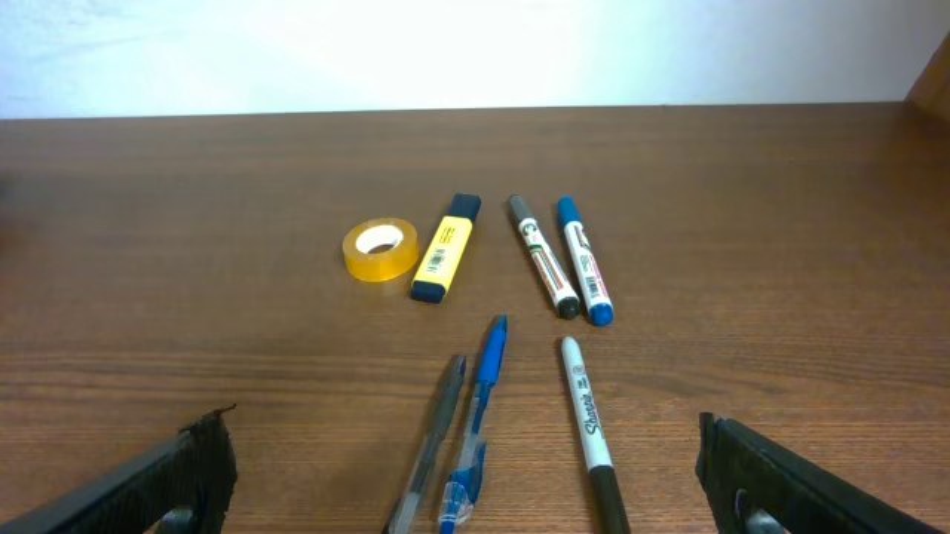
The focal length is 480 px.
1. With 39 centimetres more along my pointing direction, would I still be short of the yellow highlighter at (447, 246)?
no
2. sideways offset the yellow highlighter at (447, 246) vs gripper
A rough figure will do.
left 2 centimetres
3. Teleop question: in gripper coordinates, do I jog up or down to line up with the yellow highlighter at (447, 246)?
down
